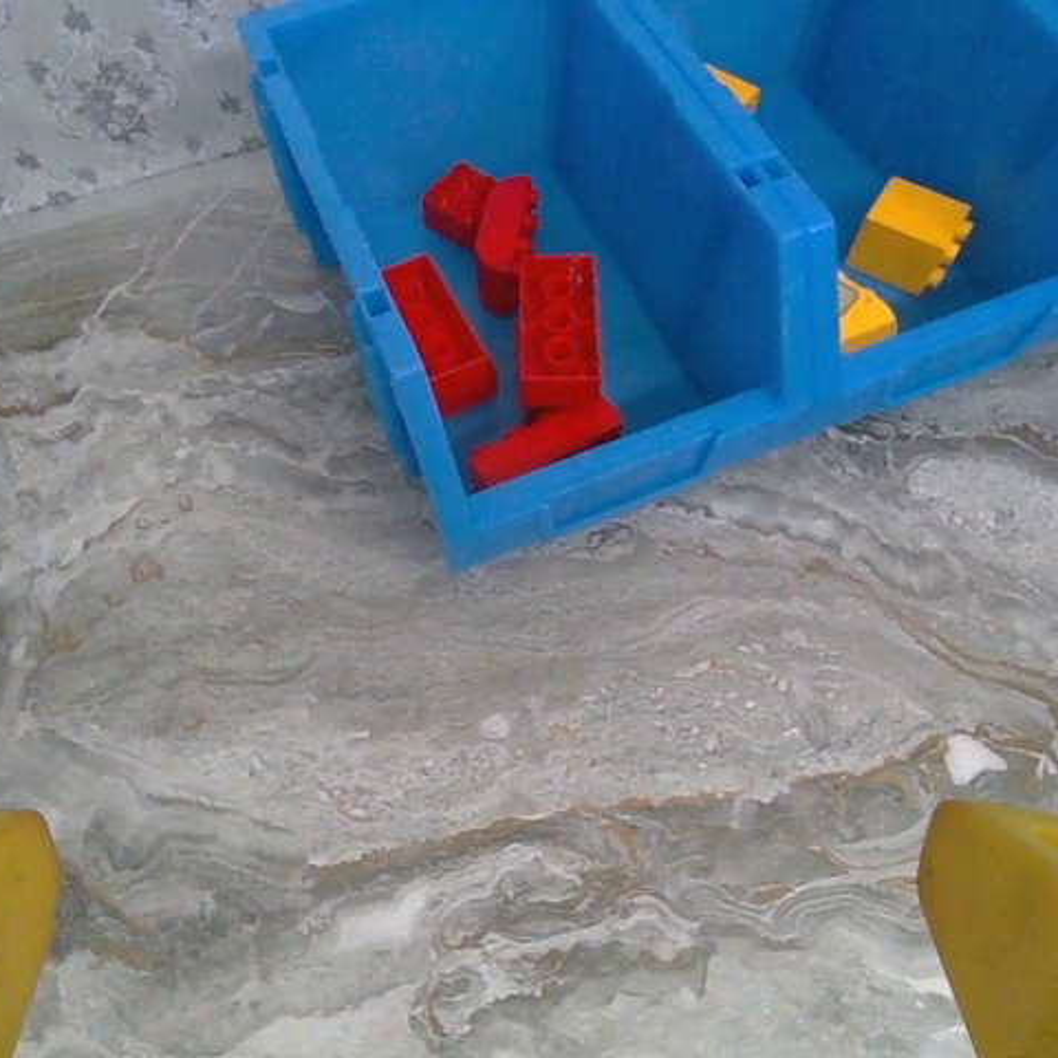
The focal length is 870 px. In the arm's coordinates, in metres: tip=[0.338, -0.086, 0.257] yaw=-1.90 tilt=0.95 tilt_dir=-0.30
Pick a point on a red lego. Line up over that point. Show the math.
Red lego: pixel (463, 375)
Spot straight below the gripper: (521, 955)
Offset right in the picture ~ -0.016 m
Offset up in the picture ~ 0.218 m
Picture right, in the arm's axes = (cos(yaw), sin(yaw)) = (cos(-1.90), sin(-1.90)) = (-0.323, -0.946)
Picture up, in the arm's axes = (-sin(yaw), cos(yaw)) = (0.946, -0.323)
Move = offset right * picture right + offset up * picture up = -0.016 * (-0.323, -0.946) + 0.218 * (0.946, -0.323) = (0.211, -0.055) m
Goal = tip + move = (0.338, -0.086) + (0.211, -0.055) = (0.549, -0.141) m
Distance to move = sqrt(0.211**2 + (-0.055)**2) = 0.218 m
Already lined up (within 0.02 m)? 0.218 >= 0.02, so no
